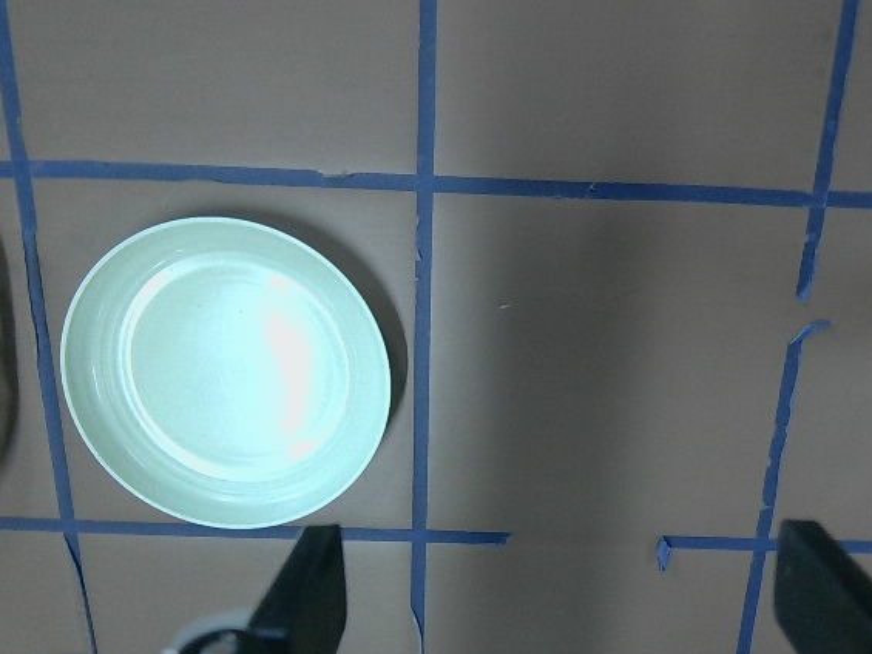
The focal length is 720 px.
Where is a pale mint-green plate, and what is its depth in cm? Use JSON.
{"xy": [227, 378], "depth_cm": 45.6}
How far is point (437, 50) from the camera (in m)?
0.408
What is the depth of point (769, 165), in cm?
43.1
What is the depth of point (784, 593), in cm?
14.2
